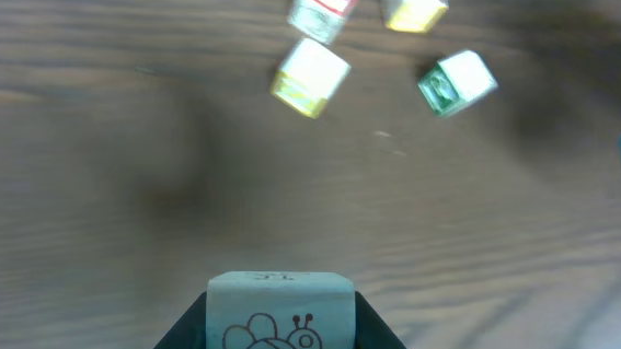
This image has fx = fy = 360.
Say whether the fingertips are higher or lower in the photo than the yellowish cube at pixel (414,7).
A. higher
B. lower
B
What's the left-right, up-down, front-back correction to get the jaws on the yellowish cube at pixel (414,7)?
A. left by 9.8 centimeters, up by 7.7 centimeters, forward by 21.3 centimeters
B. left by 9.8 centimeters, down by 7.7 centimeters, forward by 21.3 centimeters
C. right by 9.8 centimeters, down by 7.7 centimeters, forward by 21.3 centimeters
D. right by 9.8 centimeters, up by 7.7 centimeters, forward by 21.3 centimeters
D
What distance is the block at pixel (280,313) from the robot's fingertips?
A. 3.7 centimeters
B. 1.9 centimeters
B
